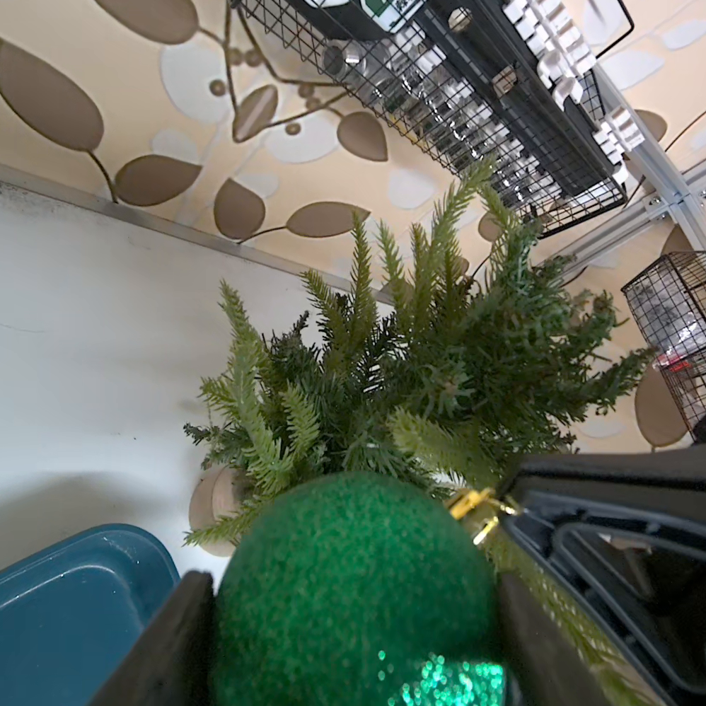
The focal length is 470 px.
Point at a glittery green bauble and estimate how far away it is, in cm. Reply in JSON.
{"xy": [356, 658], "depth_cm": 6.9}
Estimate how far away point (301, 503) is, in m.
0.083
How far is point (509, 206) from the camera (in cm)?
43.1
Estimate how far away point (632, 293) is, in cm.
62.9
